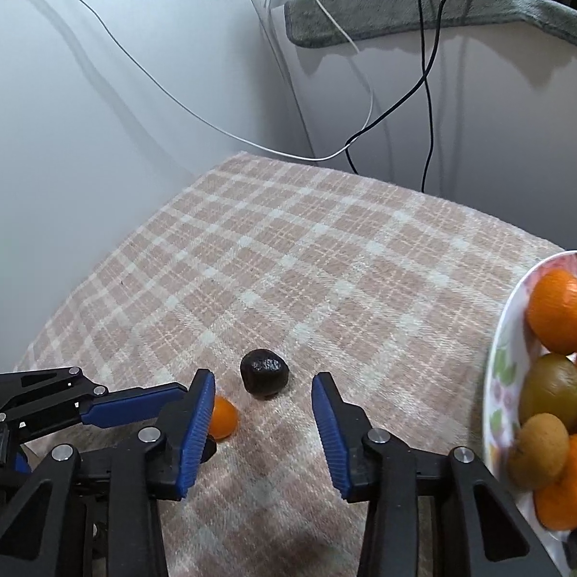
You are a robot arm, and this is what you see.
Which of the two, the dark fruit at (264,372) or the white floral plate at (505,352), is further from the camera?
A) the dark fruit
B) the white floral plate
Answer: A
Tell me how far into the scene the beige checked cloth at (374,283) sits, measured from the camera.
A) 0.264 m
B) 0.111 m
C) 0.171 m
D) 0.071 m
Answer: C
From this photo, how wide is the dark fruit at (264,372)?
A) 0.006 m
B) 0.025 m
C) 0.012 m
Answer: B
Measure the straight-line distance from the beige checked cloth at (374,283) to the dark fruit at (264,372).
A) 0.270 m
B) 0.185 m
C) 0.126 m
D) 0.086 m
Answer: D
